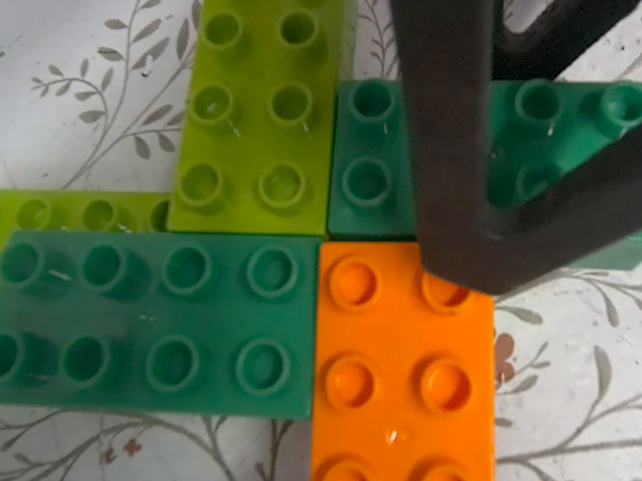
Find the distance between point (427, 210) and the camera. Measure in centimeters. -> The camera is 7.6 centimeters from point (427, 210).
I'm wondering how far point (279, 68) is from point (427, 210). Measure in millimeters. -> Looks like 50 millimeters.
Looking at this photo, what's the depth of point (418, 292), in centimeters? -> About 9.1 centimeters from the camera.
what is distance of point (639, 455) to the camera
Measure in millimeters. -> 113 millimeters, roughly.
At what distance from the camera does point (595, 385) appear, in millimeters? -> 119 millimeters, roughly.
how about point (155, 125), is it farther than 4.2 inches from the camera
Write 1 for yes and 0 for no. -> 1
